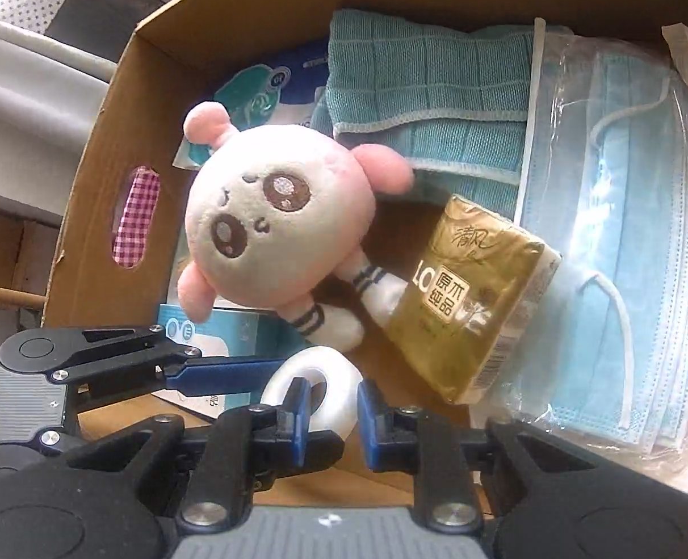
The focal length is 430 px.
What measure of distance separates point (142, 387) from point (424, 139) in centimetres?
18.9

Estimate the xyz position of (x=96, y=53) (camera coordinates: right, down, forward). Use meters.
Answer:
(-0.849, -0.806, 1.147)

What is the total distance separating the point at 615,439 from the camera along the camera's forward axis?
14.8 cm

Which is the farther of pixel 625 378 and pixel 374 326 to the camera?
pixel 374 326

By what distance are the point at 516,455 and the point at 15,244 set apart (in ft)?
5.411

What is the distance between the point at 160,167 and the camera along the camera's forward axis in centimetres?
31.1

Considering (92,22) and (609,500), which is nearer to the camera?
(609,500)

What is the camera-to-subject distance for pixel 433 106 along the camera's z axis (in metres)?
0.206

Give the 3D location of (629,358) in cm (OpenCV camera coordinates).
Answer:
(12.6, 3.3, 15.3)

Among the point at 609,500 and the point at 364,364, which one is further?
the point at 364,364

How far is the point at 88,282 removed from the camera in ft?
0.877

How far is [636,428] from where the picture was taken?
143 millimetres

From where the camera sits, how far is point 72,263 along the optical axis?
25.5cm

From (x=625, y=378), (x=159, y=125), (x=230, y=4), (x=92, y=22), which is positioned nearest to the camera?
(x=625, y=378)

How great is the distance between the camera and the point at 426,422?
0.105m

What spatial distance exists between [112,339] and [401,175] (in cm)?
17.3

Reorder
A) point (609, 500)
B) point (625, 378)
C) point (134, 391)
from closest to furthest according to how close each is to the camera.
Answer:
point (609, 500), point (625, 378), point (134, 391)

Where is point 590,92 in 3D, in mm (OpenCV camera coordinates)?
(123, -94, 171)

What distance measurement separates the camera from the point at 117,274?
11.31 inches

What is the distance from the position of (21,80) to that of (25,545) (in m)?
1.329

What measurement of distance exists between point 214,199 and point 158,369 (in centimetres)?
9.0

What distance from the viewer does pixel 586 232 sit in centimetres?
17.0

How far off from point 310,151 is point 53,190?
126.4 cm
